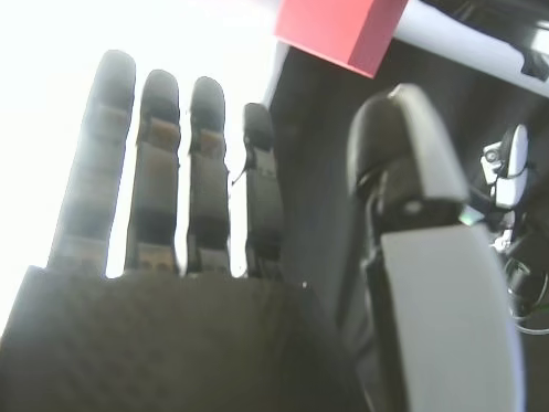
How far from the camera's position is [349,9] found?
0.448m

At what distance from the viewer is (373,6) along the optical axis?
1.443 ft

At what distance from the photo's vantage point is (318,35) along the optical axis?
47.0 cm

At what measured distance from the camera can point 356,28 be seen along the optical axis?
0.445 m
